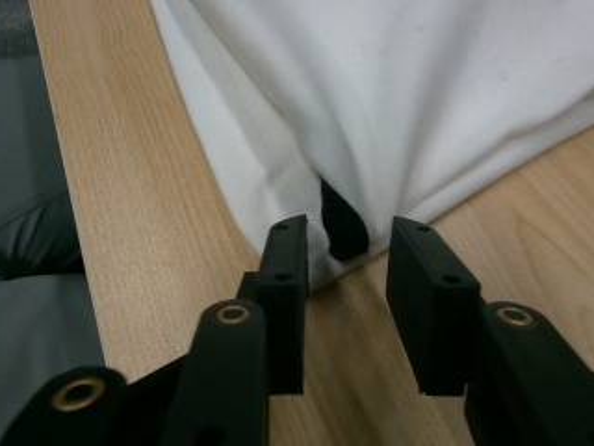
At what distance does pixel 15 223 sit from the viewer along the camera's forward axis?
0.31 m

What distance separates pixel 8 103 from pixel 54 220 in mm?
101

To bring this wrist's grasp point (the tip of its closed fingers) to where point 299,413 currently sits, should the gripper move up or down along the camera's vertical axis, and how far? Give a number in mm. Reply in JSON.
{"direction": "down", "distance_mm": 41}

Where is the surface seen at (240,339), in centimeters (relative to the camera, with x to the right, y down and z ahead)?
(-0.9, 1.8, 6.2)

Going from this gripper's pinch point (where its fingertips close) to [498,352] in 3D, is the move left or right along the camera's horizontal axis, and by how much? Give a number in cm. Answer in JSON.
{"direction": "right", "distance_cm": 1.7}

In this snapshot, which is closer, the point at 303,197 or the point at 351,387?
the point at 351,387

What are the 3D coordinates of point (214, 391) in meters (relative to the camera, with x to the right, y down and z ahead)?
(-0.011, 0.022, 0.052)

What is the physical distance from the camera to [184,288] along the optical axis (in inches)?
4.56

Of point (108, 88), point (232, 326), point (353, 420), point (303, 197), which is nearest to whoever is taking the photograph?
point (232, 326)

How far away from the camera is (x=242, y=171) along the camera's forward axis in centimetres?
13.2

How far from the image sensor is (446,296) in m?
0.07

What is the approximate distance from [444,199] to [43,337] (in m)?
0.22

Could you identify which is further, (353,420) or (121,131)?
(121,131)

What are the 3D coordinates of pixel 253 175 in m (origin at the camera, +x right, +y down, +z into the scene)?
(-0.014, -0.015, 0.131)

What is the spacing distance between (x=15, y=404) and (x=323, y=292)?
0.19m

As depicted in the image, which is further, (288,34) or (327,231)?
(288,34)

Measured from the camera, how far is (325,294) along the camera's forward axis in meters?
0.12

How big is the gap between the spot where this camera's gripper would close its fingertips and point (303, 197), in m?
0.02

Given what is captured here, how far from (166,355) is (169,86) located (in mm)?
97

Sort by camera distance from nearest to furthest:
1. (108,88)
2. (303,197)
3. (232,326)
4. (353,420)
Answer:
(232,326), (353,420), (303,197), (108,88)

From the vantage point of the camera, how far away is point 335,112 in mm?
127

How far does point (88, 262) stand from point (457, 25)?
0.15 m

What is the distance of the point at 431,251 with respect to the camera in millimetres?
78

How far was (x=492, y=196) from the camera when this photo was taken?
12.8 cm

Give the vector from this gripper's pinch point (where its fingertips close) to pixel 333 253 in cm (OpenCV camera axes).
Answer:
(-0.3, 0.2, 0.0)

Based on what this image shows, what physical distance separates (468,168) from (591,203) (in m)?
0.04

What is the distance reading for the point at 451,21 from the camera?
0.14 metres
